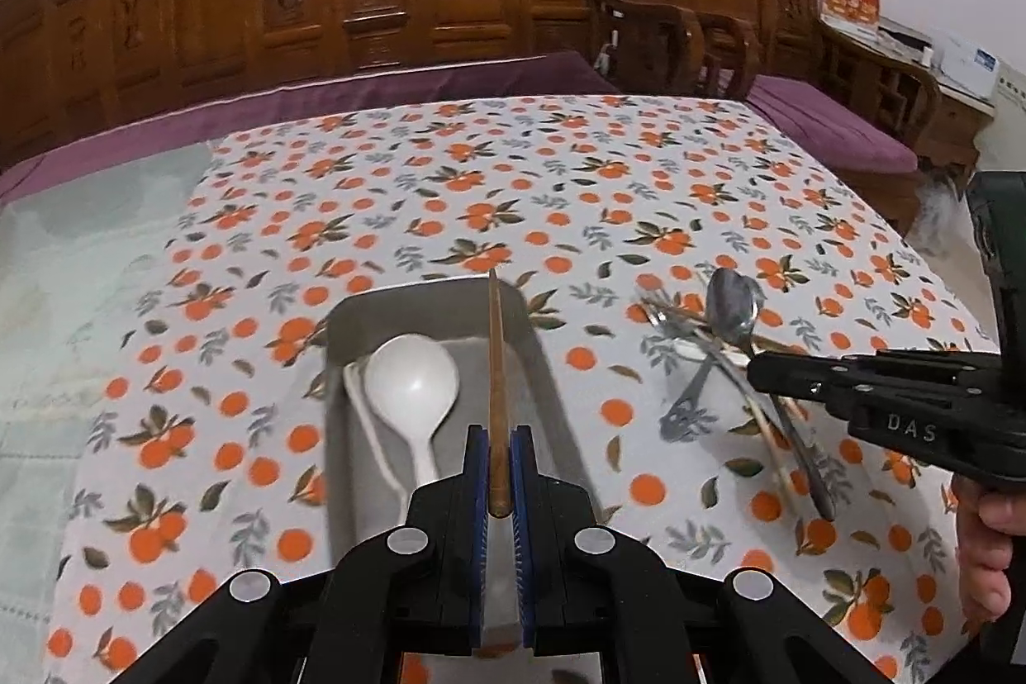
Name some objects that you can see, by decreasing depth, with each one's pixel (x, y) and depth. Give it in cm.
- purple seat cushion: [828, 130], 93.8 cm
- gray plastic tray: [453, 312], 33.5 cm
- white plastic spoon: [411, 382], 30.1 cm
- metal spoon: [733, 305], 23.9 cm

